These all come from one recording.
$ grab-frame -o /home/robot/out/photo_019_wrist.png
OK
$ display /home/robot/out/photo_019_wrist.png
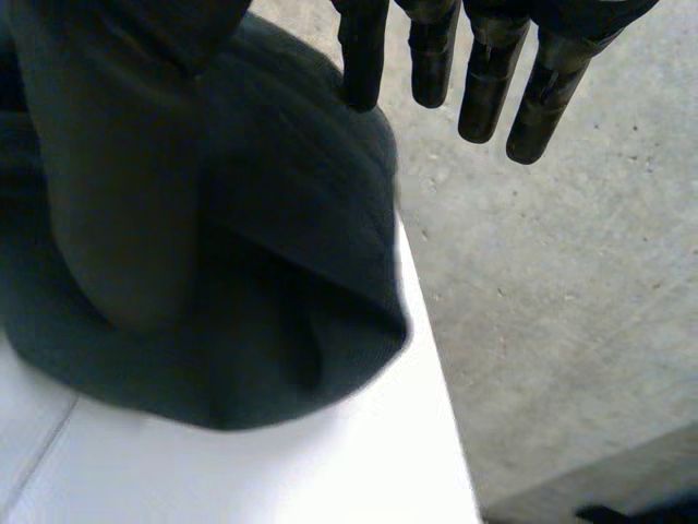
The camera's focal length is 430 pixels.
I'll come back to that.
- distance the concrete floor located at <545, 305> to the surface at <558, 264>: 3.1 inches.
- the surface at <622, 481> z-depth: 40.0 inches.
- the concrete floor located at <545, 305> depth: 27.2 inches.
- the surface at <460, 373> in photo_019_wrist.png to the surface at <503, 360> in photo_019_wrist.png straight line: 3.1 inches.
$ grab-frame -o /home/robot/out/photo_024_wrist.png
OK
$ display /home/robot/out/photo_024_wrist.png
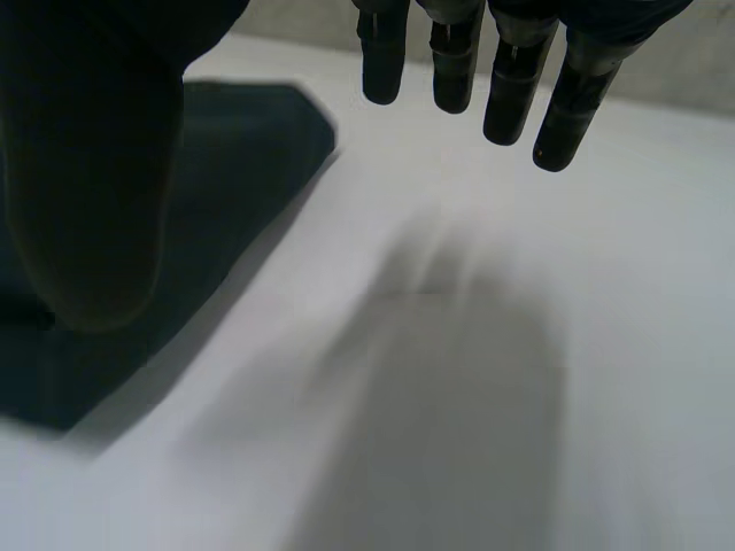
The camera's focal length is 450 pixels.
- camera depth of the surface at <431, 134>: 15.6 inches.
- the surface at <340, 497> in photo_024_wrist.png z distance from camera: 5.4 inches.
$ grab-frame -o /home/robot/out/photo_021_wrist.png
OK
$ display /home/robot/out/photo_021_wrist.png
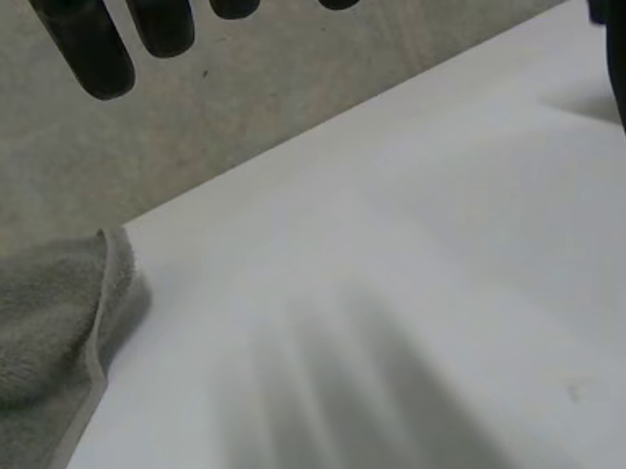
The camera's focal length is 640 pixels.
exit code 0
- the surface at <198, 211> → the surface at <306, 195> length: 5.6 inches.
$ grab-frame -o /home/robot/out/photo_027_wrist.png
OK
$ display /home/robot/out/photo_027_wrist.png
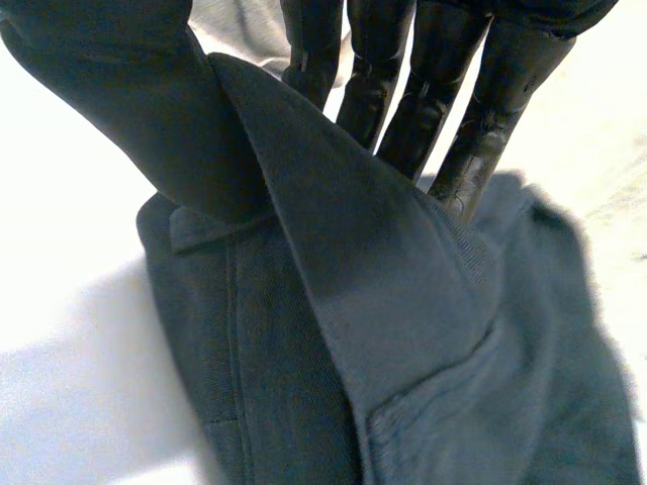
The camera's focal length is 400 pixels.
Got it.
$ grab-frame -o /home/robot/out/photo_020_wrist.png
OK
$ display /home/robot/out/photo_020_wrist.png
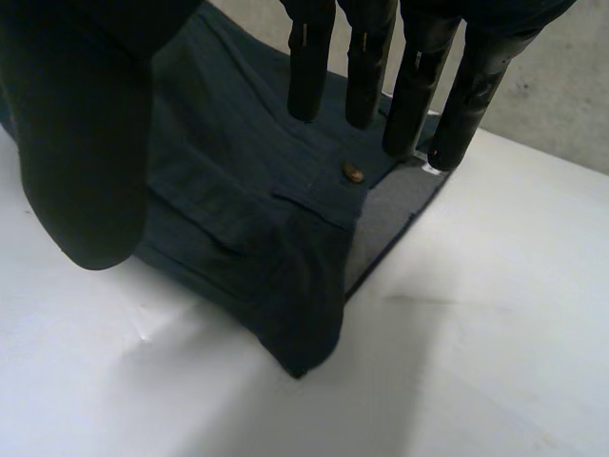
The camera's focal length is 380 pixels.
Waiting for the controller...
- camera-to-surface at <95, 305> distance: 6.2 inches.
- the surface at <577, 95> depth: 21.0 inches.
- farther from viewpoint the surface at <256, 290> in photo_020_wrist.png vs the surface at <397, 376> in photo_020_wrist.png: The surface at <256, 290> in photo_020_wrist.png.
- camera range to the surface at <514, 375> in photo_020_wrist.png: 6.8 inches.
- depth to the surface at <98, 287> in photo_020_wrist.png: 6.5 inches.
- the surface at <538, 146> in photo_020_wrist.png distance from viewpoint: 22.8 inches.
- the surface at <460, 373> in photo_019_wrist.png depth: 31.0 inches.
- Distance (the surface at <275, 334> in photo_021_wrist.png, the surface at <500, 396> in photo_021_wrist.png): 5.5 inches.
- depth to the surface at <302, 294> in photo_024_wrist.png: 8.3 inches.
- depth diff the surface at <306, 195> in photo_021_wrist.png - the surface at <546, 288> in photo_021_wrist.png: 9.3 inches.
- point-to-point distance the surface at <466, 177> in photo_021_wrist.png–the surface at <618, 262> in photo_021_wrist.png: 5.9 inches.
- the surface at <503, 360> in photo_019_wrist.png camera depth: 30.2 inches.
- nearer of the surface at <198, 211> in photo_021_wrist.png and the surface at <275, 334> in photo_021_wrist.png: The surface at <275, 334> in photo_021_wrist.png.
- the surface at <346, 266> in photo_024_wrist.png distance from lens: 9.0 inches.
